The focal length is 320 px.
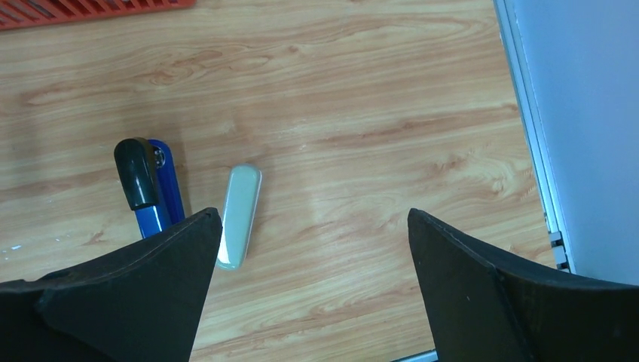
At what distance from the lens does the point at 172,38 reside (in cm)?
35.5

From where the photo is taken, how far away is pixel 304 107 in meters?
0.368

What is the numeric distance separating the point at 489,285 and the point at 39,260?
1.347 feet

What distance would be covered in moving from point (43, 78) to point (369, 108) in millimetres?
352

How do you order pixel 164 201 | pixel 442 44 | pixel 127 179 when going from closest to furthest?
1. pixel 127 179
2. pixel 164 201
3. pixel 442 44

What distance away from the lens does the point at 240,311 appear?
34.5 centimetres

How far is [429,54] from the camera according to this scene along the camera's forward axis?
1.280 ft

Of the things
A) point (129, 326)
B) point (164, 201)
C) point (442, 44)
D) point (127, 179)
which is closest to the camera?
point (129, 326)

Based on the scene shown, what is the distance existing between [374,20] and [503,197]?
0.865ft

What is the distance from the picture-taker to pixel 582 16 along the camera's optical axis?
36.3cm

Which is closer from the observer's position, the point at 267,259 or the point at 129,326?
the point at 129,326

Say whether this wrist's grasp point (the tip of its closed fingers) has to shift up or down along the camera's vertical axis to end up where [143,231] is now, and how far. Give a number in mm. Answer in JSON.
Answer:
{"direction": "down", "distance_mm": 30}

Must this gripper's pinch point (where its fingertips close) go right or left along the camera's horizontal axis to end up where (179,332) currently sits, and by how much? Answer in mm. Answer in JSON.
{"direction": "left", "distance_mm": 38}

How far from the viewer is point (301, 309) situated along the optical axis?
35.2 centimetres

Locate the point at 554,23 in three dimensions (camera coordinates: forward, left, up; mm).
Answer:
(395, -294, 193)

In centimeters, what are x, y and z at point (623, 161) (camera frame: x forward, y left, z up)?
(35.2, -33.8, 1.9)

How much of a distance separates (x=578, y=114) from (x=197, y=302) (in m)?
0.469

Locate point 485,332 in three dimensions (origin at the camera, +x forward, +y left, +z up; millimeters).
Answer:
(81, -43, -39)

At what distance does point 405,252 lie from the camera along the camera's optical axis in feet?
1.215

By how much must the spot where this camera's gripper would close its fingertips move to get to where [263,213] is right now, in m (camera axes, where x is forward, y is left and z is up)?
(0.205, 0.052, -0.020)

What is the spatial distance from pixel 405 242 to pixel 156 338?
1.048ft

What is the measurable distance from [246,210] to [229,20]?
21.9 centimetres

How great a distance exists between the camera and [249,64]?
0.363m

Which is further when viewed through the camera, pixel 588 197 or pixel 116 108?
pixel 588 197

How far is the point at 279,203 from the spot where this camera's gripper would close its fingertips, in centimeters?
21.1

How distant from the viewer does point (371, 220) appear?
0.368m
